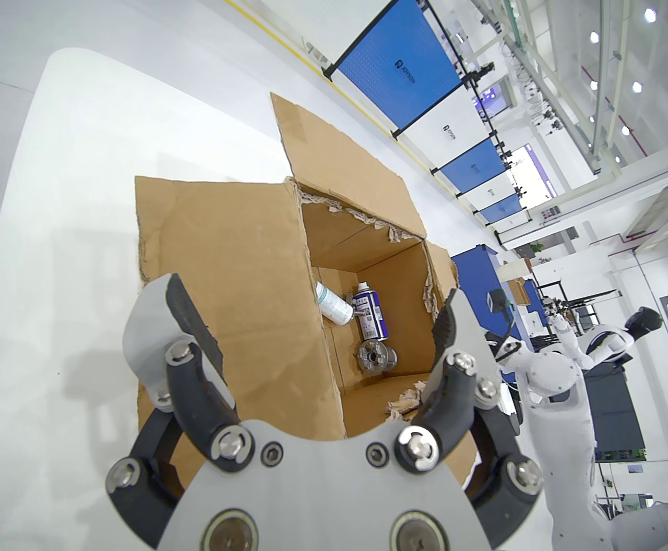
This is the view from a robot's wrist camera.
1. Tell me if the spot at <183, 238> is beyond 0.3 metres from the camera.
no
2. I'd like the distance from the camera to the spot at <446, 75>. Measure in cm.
280.7 centimetres, roughly.
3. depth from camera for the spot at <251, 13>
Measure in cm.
200.1 centimetres, roughly.
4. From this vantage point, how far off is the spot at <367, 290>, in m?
About 0.476 metres.
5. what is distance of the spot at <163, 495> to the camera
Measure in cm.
6.1 centimetres or so.
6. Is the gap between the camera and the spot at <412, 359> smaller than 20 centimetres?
no
